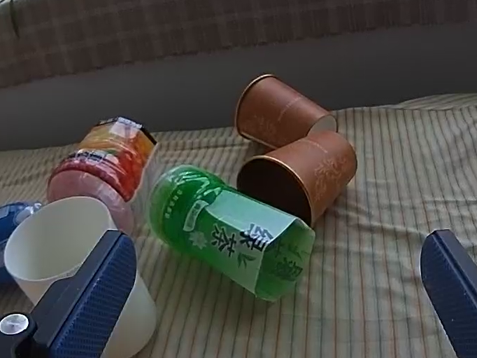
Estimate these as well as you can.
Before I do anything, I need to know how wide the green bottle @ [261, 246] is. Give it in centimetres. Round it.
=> 6 cm
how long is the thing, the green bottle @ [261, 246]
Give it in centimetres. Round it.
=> 12 cm
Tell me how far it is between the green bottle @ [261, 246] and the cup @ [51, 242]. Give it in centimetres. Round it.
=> 14 cm
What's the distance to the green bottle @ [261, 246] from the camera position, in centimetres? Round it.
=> 26 cm
